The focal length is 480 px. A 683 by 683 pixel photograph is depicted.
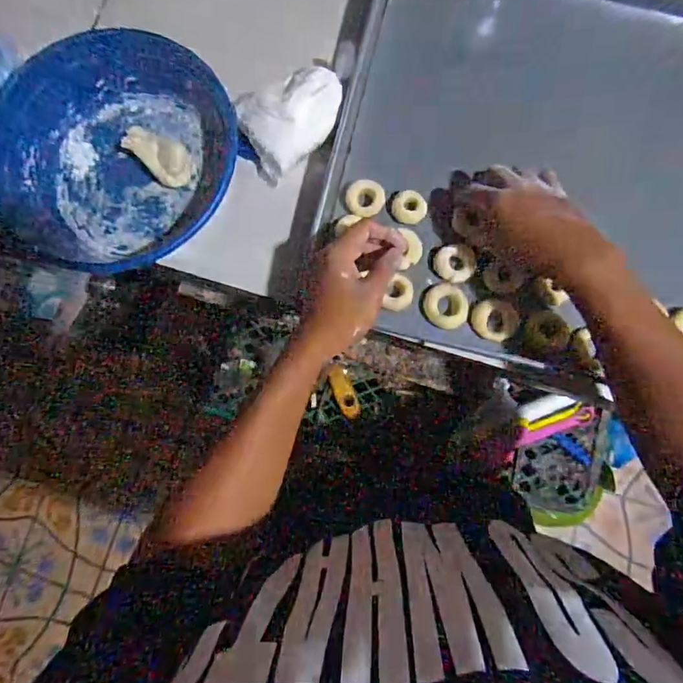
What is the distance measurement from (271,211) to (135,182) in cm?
16.1

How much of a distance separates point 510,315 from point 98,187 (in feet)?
1.637

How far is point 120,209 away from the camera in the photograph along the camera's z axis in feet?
1.851

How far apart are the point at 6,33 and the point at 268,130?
37.5 centimetres

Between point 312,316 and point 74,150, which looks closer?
point 312,316

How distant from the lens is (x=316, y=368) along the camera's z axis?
45.8 cm

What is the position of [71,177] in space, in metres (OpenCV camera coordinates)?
(-0.318, -0.195, 0.564)

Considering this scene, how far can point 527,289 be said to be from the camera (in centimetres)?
51.6

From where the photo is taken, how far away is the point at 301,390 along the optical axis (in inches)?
17.96

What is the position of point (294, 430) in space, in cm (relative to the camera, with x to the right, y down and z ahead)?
(-4.4, 8.2, 45.6)

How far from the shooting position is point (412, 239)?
0.536m

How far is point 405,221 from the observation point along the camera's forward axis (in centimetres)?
53.9

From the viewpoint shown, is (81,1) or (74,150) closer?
(74,150)

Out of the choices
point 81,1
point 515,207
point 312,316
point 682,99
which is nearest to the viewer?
point 312,316

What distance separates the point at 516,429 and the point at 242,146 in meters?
0.504

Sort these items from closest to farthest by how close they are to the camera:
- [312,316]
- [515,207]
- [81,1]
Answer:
[312,316] → [515,207] → [81,1]

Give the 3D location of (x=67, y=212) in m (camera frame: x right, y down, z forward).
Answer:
(-0.320, -0.152, 0.560)

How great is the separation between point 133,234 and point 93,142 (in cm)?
12.7

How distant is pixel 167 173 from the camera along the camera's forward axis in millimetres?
535

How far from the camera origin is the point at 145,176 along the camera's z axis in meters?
0.562

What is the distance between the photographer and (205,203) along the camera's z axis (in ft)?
1.848

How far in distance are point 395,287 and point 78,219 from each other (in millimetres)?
379

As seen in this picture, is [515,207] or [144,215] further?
[144,215]
